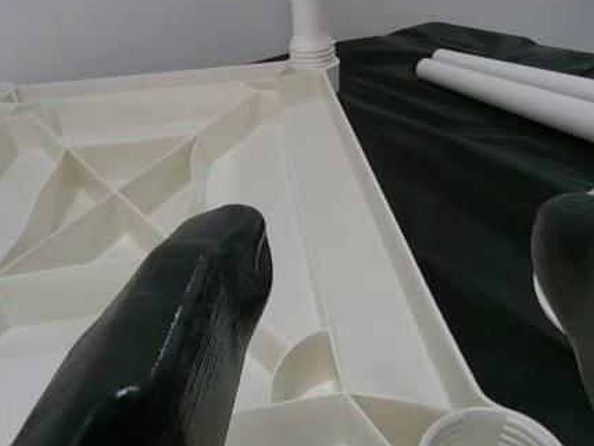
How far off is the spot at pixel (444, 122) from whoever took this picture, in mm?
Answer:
517
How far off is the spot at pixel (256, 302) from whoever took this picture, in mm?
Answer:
96
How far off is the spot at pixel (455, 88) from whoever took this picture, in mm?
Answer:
581
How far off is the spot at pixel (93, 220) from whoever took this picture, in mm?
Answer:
377
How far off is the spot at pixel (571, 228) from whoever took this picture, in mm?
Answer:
85
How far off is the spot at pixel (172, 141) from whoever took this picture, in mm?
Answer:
462
